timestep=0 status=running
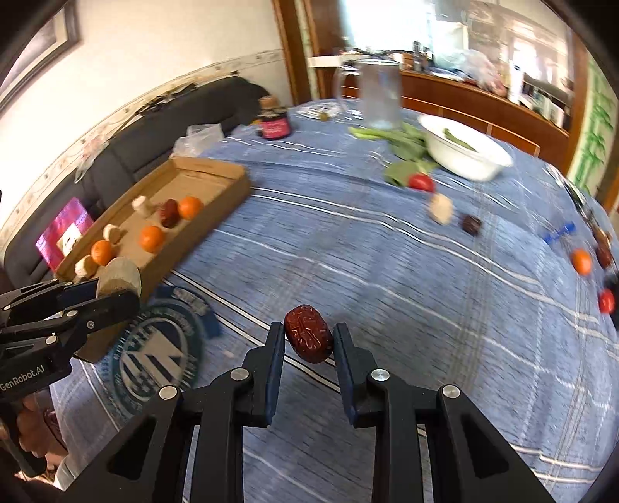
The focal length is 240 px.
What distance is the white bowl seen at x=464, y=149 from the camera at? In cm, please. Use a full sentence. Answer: From the lens, the white bowl seen at x=464, y=149 is about 21.5 centimeters away.
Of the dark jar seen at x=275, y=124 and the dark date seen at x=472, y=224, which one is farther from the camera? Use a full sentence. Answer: Of the dark date seen at x=472, y=224 and the dark jar seen at x=275, y=124, the more distant from the viewpoint is the dark jar.
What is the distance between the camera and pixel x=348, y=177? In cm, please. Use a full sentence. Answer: The range from the camera to pixel x=348, y=177 is 28.0 centimeters.
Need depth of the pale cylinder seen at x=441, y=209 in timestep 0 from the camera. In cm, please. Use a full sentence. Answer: Relative to the camera, the pale cylinder seen at x=441, y=209 in timestep 0 sits at a depth of 20.4 centimeters.
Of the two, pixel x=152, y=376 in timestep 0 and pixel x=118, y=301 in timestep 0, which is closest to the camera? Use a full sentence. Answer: Of pixel x=152, y=376 in timestep 0 and pixel x=118, y=301 in timestep 0, nearest the camera position is pixel x=118, y=301 in timestep 0.
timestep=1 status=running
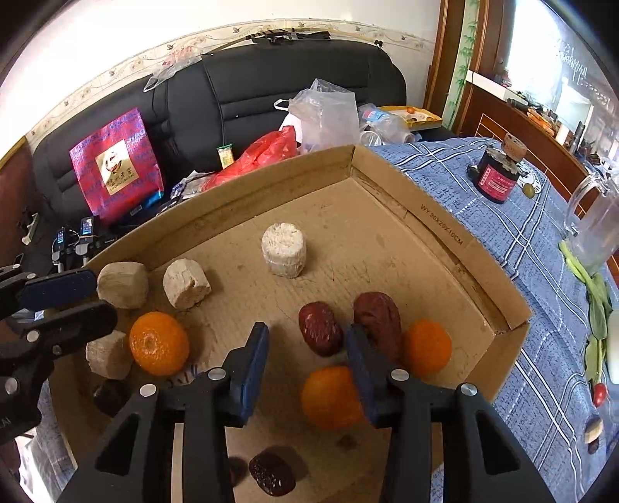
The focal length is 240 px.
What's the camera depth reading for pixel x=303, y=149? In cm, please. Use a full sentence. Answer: Pixel x=303, y=149 is at a depth of 59.5 centimeters.
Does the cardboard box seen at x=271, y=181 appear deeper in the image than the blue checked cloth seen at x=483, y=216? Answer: Nope
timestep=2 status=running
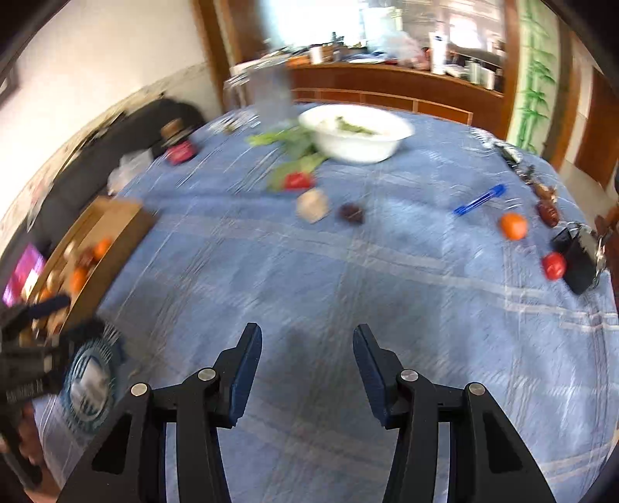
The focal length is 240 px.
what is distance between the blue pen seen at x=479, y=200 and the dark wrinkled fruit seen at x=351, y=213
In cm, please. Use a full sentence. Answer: From the blue pen seen at x=479, y=200 to the dark wrinkled fruit seen at x=351, y=213 it is 17.3 centimeters.
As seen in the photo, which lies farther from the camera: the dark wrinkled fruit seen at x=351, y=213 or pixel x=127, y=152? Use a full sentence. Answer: Of the dark wrinkled fruit seen at x=351, y=213 and pixel x=127, y=152, the more distant from the viewpoint is pixel x=127, y=152.
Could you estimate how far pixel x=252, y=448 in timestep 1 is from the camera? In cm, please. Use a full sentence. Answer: Seen from the camera, pixel x=252, y=448 in timestep 1 lies at a depth of 9.9 centimeters.
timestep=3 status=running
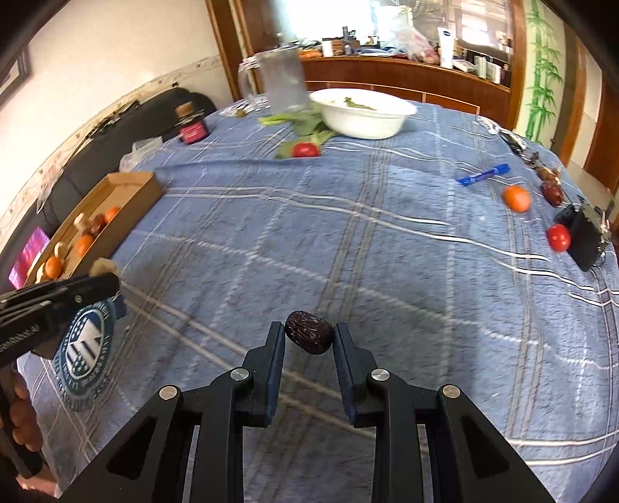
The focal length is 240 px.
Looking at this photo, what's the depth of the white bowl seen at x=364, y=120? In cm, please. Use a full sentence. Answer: The estimated depth of the white bowl seen at x=364, y=120 from the camera is 25.1 centimeters.
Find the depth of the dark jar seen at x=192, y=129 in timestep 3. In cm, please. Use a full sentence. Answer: From where the picture was taken, the dark jar seen at x=192, y=129 in timestep 3 is about 38.0 centimeters away.
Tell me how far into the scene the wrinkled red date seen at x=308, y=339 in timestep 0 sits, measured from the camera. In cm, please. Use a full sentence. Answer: Seen from the camera, the wrinkled red date seen at x=308, y=339 in timestep 0 lies at a depth of 11.0 centimeters.
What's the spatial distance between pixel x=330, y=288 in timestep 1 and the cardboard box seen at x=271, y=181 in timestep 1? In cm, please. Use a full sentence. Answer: Taking depth into account, pixel x=330, y=288 in timestep 1 and the cardboard box seen at x=271, y=181 in timestep 1 are 9.1 centimeters apart.
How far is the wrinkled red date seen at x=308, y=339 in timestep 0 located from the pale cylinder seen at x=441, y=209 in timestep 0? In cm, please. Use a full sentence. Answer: The actual distance between the wrinkled red date seen at x=308, y=339 in timestep 0 and the pale cylinder seen at x=441, y=209 in timestep 0 is close to 18.8 centimeters.
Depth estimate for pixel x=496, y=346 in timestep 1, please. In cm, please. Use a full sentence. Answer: Pixel x=496, y=346 in timestep 1 lies at roughly 12.2 centimeters from the camera.
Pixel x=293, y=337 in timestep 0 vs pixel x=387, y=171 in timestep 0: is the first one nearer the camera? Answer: Yep
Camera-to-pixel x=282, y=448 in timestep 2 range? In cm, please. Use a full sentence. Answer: The depth at pixel x=282, y=448 in timestep 2 is 12.2 centimeters.
